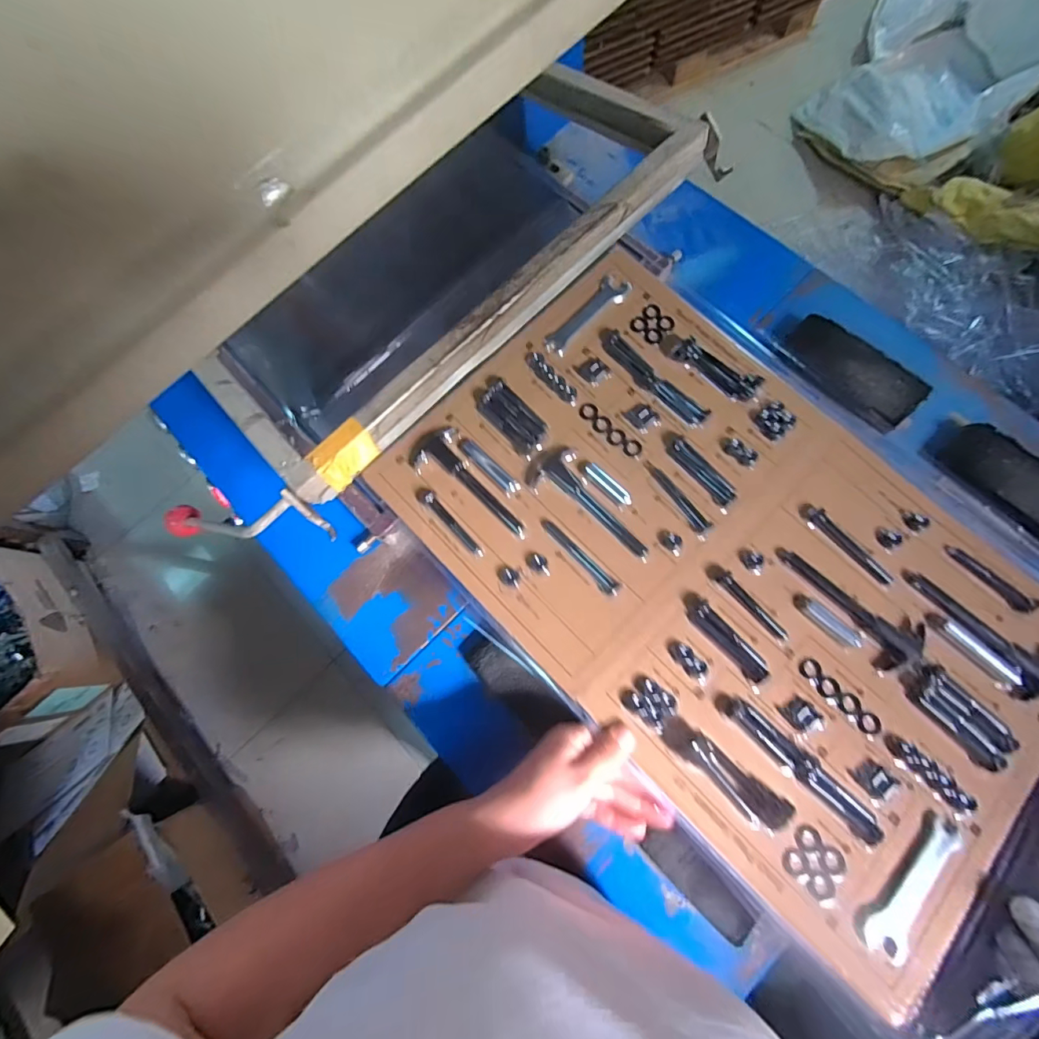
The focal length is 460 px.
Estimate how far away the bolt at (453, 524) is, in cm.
45.2
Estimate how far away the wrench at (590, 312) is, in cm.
50.7
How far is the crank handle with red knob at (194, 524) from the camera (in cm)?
38.3
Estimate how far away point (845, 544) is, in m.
0.426
